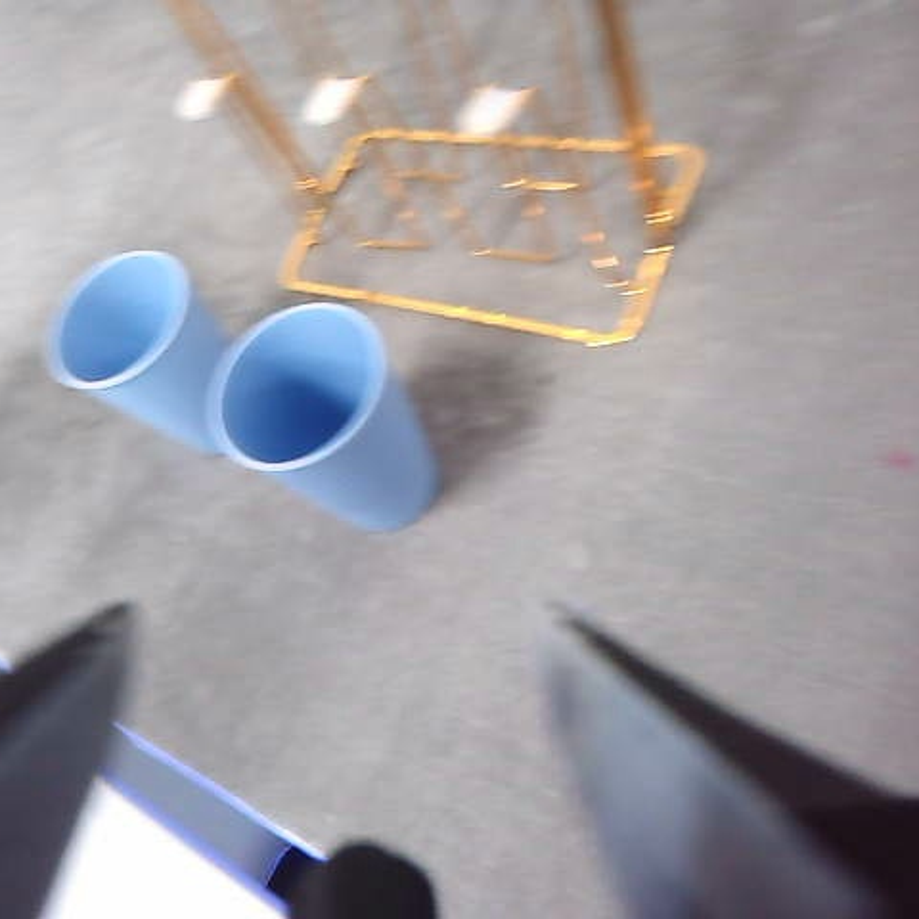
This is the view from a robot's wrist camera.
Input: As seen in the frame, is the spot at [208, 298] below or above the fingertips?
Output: above
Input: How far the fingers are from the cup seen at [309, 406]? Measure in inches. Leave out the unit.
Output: 12.1
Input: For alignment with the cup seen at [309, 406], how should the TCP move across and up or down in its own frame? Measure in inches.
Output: left by 0.8 and down by 2.4
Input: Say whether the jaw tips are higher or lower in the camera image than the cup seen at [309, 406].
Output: lower
